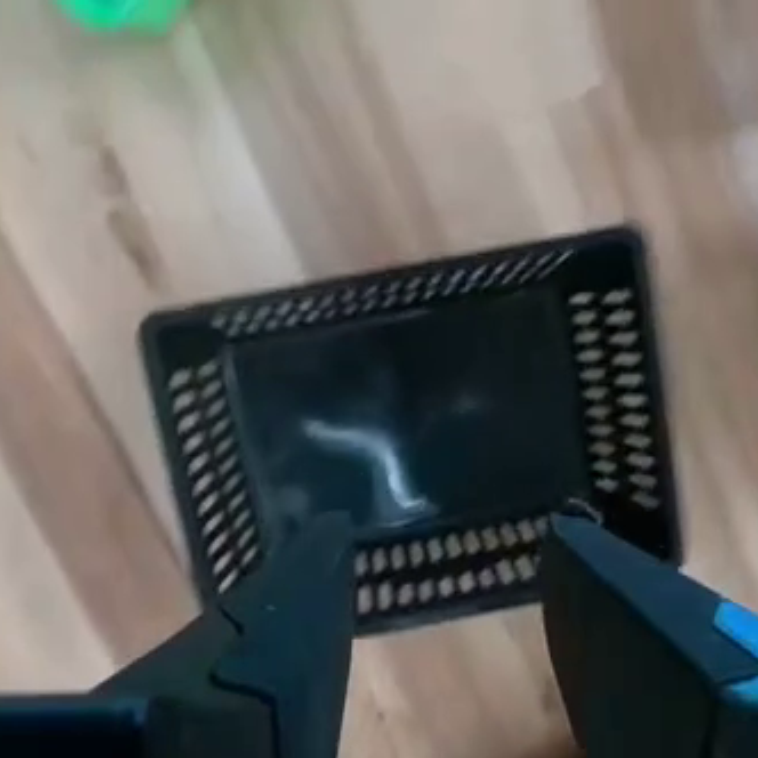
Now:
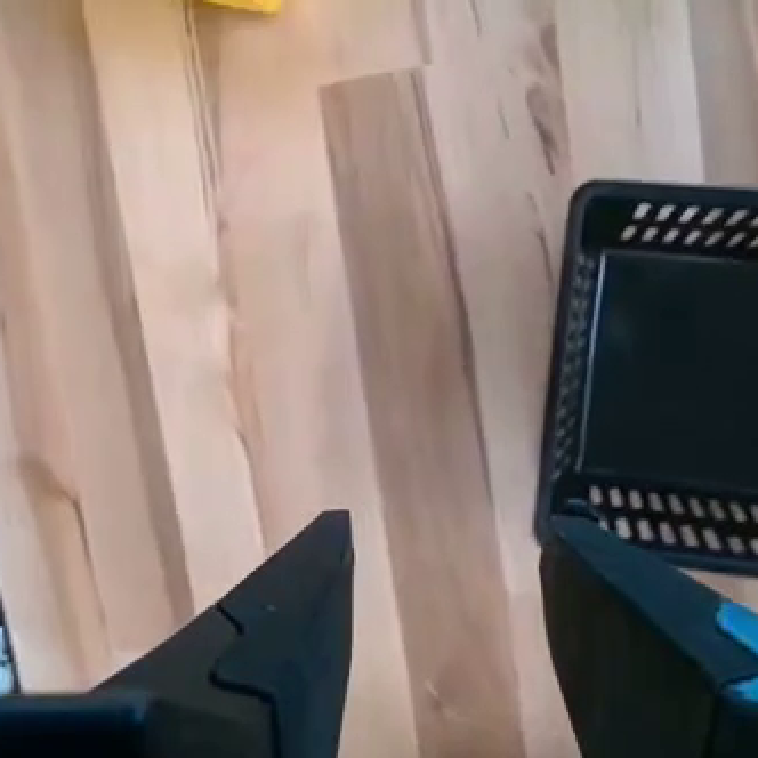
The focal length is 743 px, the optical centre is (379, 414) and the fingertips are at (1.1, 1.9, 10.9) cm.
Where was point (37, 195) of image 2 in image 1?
out of view
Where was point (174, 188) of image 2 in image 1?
out of view
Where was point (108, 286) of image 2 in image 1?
out of view
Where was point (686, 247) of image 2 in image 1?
[293, 327]
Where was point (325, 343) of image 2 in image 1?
out of view
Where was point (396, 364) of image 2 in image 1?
[66, 505]
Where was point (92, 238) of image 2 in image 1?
out of view
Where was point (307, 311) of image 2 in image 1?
out of view
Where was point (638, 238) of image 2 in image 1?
[244, 334]
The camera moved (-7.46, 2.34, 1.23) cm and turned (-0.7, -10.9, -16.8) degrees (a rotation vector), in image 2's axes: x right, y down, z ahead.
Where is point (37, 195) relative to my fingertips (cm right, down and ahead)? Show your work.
In image 1: out of view, so can't triangulate
Estimated depth ≈ 30.1 cm
Right of the camera ≈ -14.0 cm
Down from the camera ≈ -9.0 cm
Offset = (right, down, depth) - fingertips = (-14.0, -9.0, 30.1) - (1.1, 1.9, 10.9) = (-15.1, -10.9, 19.2) cm
Would closing now pinch that exact spot? no
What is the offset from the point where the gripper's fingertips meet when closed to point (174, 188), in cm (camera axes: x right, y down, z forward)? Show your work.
In image 1: out of view, so can't triangulate
Estimated depth ≈ 29.0 cm
Right of the camera = (x - centre x) · depth / focal length = (174 - 379) · 29.0 / 743 = -8.0 cm
Down from the camera = (y - centre y) · depth / focal length = (188 - 414) · 29.0 / 743 = -8.8 cm
Offset = (right, down, depth) - fingertips = (-8.0, -8.8, 29.0) - (1.1, 1.9, 10.9) = (-9.1, -10.7, 18.1) cm
Would closing now pinch that exact spot? no
